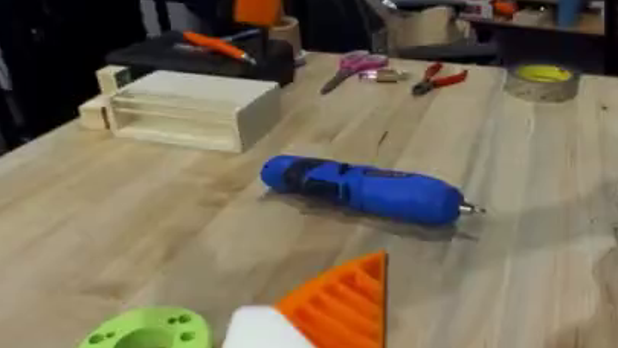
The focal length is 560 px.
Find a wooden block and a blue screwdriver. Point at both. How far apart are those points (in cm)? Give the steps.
Wooden block: at (197, 110), depth ≈ 65.8 cm
Blue screwdriver: at (397, 194), depth ≈ 50.4 cm
Difference across the image ≈ 25.4 cm
Depth difference = 65.8 - 50.4 = 15.4 cm
Total distance = sqrt(difference across the image^2 + depth difference^2) = sqrt(25.4^2 + 15.4^2) = 29.7 cm
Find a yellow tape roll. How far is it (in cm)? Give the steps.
Location: (539, 83)
Opposite edges: (505, 83), (577, 83)
Apparent size = 577 - 505 = 72 px
Physical size ≈ 10.1 cm
Distance = focal length * physical size / apparent size = 560 * 10.1 / 72 = 78.6 cm
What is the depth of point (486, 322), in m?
0.412
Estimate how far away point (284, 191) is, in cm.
56.7
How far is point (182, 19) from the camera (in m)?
2.452
